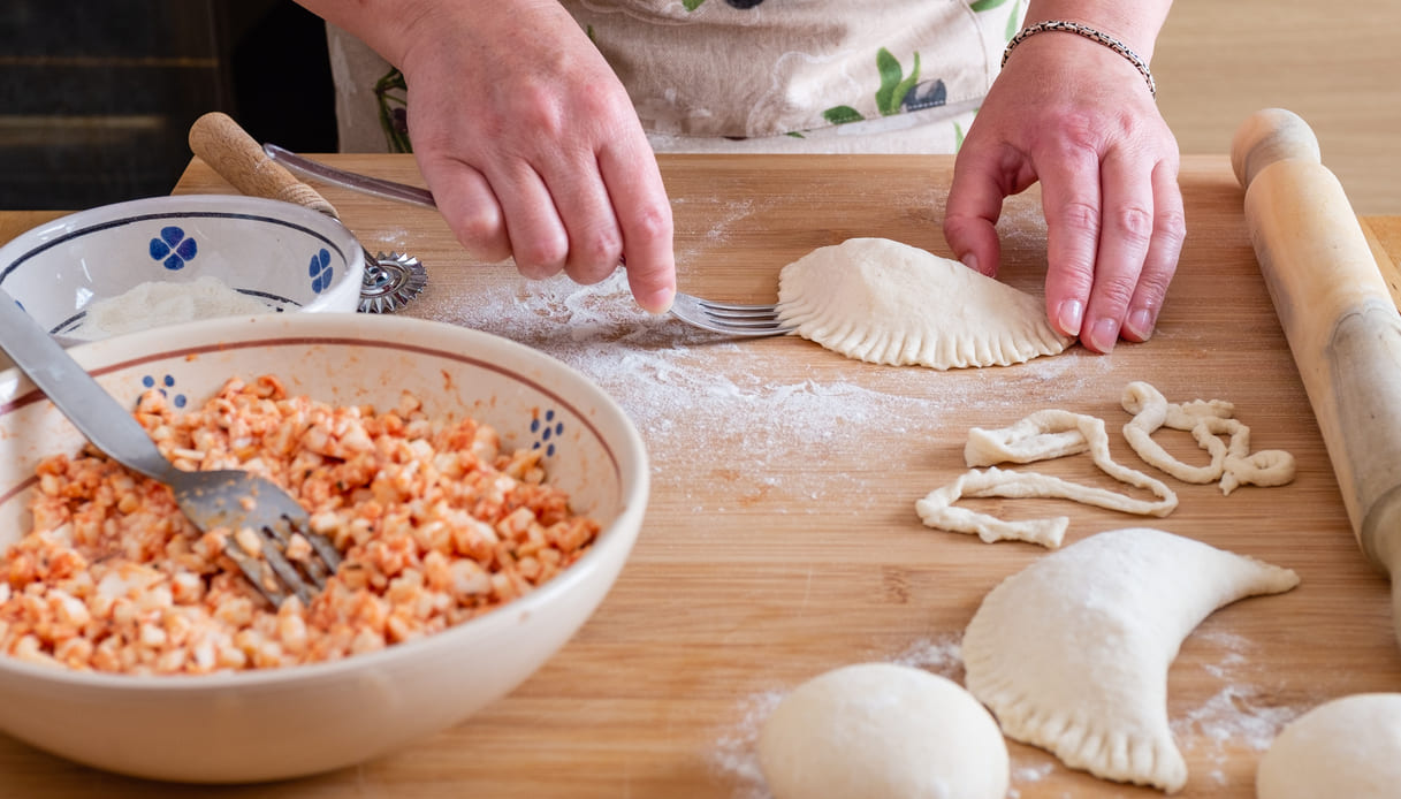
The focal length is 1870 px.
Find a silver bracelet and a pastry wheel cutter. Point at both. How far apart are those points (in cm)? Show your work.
Silver bracelet: at (1086, 36), depth: about 72.6 cm
Pastry wheel cutter: at (284, 187), depth: about 68.5 cm
Difference across the image: about 30.8 cm
Depth difference = 72.6 - 68.5 = 4.1 cm
Total distance = sqrt(difference across the image^2 + depth difference^2) = sqrt(30.8^2 + 4.1^2) = 31.1 cm
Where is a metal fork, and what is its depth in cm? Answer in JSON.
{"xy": [424, 199], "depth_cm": 67.0}
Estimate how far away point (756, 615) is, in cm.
53.8
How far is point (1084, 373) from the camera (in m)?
0.650
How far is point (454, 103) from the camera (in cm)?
65.0
